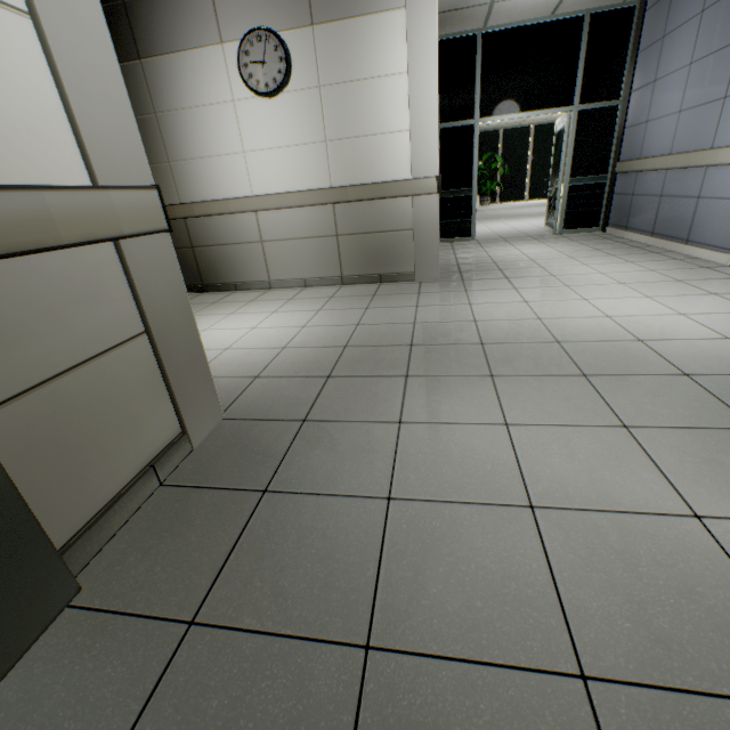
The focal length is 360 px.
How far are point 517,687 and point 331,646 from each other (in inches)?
17.5

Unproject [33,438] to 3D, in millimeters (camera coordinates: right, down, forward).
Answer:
(-985, 219, 1085)

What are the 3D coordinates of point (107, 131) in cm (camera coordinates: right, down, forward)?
(-92, -84, 131)

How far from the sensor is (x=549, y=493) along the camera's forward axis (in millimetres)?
1322

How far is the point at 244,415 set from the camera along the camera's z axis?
2008 mm

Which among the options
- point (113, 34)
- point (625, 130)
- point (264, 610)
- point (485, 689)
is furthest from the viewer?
point (625, 130)

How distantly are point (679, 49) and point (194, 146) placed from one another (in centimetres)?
619

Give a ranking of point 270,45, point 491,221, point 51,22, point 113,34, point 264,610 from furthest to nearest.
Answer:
point 491,221, point 113,34, point 270,45, point 51,22, point 264,610

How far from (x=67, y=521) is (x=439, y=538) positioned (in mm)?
1208

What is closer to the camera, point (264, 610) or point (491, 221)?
point (264, 610)

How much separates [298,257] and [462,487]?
13.1 ft

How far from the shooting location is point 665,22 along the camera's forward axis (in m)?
4.91

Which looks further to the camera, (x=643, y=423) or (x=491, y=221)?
(x=491, y=221)

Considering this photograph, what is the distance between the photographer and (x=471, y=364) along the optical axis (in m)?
2.32

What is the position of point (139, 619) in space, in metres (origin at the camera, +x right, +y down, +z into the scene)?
(-0.64, 0.73, 1.04)

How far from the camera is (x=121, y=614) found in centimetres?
106

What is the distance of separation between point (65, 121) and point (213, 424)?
52.7 inches

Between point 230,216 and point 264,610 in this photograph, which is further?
point 230,216

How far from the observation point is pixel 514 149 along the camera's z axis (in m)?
17.5

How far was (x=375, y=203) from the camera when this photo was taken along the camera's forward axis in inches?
168

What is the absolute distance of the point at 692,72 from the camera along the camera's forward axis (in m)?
4.40

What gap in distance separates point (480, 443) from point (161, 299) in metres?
1.52

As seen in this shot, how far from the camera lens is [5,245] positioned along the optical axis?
978mm
